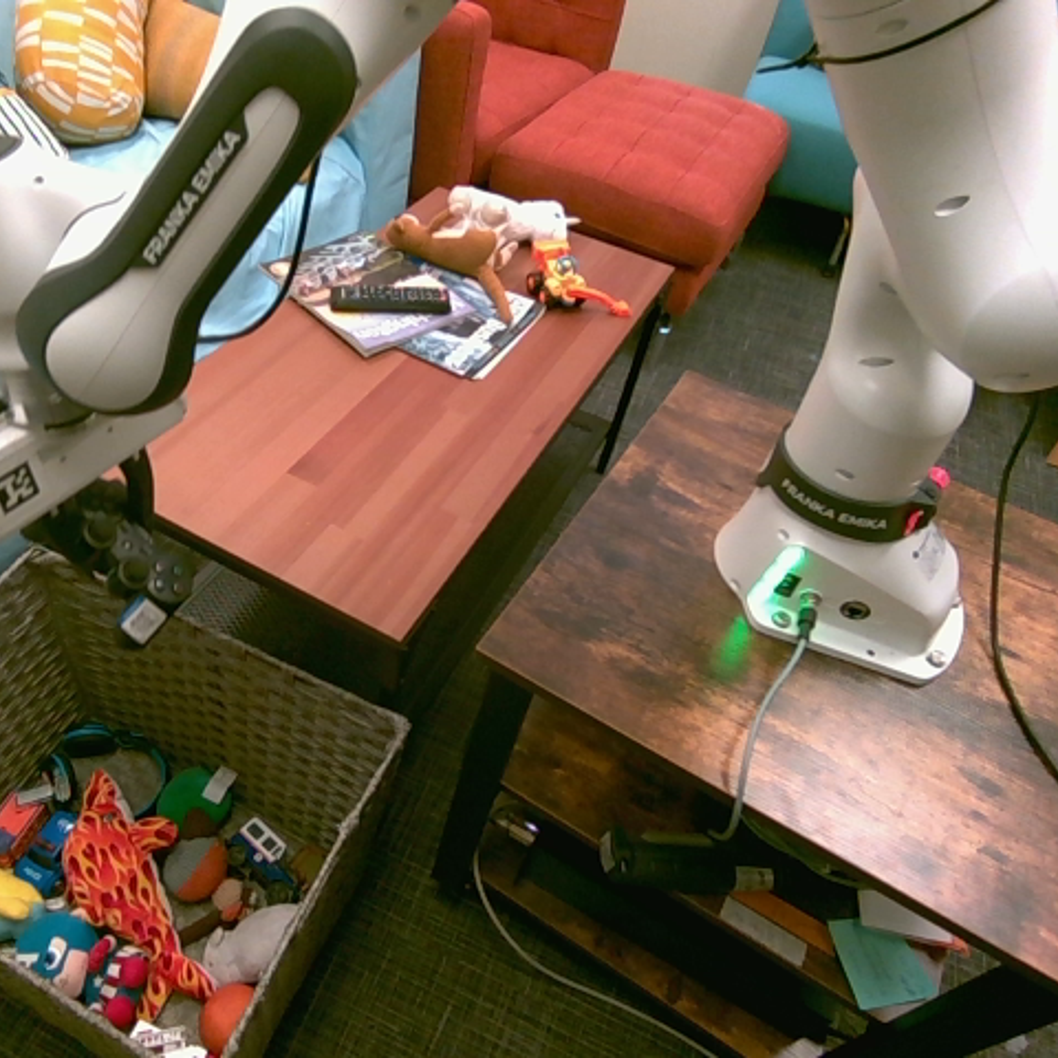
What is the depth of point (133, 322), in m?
0.478
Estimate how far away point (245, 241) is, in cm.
46.8
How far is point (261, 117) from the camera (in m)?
0.432
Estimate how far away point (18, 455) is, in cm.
63.0
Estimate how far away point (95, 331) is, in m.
0.477
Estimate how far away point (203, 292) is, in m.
0.479
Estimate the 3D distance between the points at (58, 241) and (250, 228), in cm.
16.5
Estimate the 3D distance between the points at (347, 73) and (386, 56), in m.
0.035
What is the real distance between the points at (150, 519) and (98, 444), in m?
0.109
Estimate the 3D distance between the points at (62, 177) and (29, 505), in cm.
24.4
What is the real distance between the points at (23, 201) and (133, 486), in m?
0.268
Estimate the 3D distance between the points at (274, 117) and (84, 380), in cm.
17.9
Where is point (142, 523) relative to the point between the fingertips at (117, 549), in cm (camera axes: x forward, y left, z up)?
0.6, -2.0, 2.4
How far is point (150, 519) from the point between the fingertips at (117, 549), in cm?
4.0
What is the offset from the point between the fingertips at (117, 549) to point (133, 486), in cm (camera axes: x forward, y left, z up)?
-3.1, -2.4, 5.5
